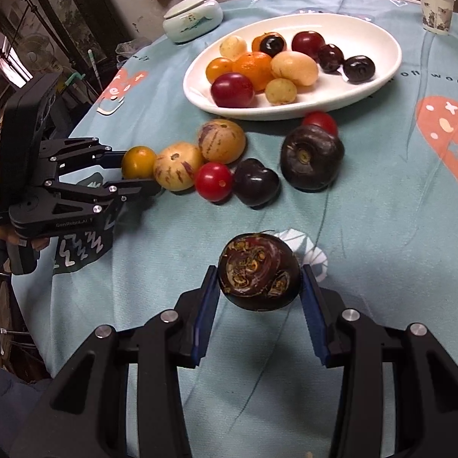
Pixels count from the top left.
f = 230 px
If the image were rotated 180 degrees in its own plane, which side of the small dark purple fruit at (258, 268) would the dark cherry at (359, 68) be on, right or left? left
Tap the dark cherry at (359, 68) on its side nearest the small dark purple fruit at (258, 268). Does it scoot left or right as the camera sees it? right
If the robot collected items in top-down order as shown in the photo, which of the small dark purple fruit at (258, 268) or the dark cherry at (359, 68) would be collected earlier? the dark cherry
